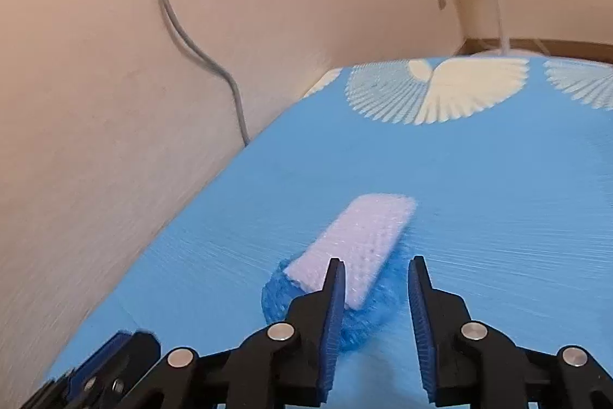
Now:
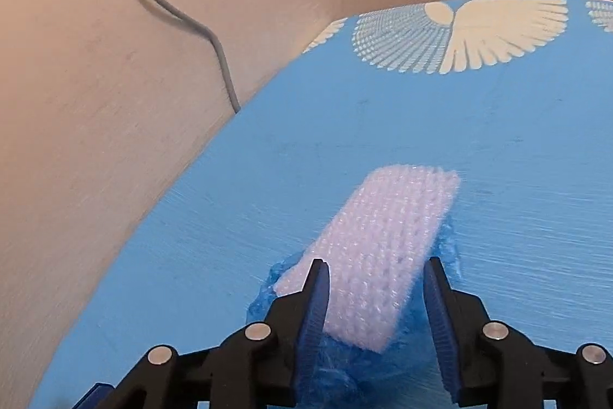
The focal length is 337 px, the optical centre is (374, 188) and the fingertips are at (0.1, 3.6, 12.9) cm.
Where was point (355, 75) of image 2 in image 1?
[346, 121]
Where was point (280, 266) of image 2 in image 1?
[286, 261]
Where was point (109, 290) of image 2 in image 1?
[131, 283]
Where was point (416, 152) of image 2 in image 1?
[389, 184]
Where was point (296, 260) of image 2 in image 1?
[297, 256]
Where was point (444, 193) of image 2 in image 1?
[404, 211]
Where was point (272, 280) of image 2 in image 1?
[279, 271]
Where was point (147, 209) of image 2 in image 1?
[169, 218]
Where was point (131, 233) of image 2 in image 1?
[154, 237]
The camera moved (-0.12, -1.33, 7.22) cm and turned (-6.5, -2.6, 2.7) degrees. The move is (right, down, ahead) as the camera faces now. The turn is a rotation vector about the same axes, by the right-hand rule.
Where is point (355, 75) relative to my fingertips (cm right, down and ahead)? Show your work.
In image 1: (346, 121)
Lens distortion: small
Without the rotation = (346, 121) rotated by (6.5, 2.6, -2.7) degrees = (357, 82)
Disparity in y = 82 − 75 = 7 px, too small to triangulate
Depth by eye ≈ 32.4 cm
Right of the camera ≈ -1.9 cm
Down from the camera ≈ -11.3 cm
Offset = (right, down, depth) − fingertips = (-1.9, -11.3, 32.4) − (0.1, 3.6, 12.9) = (-2.0, -14.9, 19.5) cm
Between the fingers? no
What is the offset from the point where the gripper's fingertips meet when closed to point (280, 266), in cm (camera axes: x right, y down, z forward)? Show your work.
In image 1: (286, 261)
Lens distortion: small
Without the rotation = (286, 261) rotated by (6.5, 2.6, -2.7) degrees = (306, 225)
Disparity in y = 225 − 266 = -41 px
Pixels from centre = 225 − 188 = 37 px
Depth = (focal length × move down − pixels from centre × move ahead) ÷ disparity = (337 × (-1.33) − 37 × 7.22) ÷ (-41) = (-448.21 − 267.14) ÷ (-41) = -715.35 ÷ (-41) = 17.4 cm
Right of the camera ≈ -5.1 cm
Down from the camera ≈ 4.2 cm
Offset = (right, down, depth) − fingertips = (-5.1, 4.2, 17.4) − (0.1, 3.6, 12.9) = (-5.2, 0.6, 4.5) cm
Between the fingers? no
